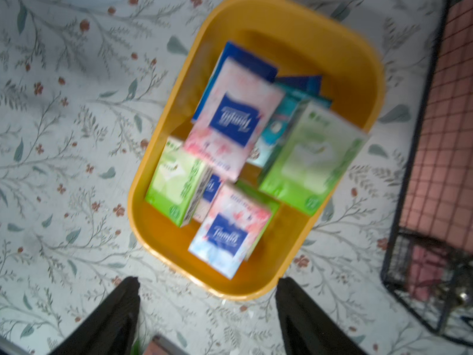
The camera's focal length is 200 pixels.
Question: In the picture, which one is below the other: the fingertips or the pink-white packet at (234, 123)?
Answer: The fingertips

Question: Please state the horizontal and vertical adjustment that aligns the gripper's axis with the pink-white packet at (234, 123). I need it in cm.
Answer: Right: 2 cm, then up: 5 cm

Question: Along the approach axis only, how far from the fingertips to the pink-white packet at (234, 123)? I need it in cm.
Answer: About 10 cm

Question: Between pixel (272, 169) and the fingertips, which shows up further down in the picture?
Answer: The fingertips

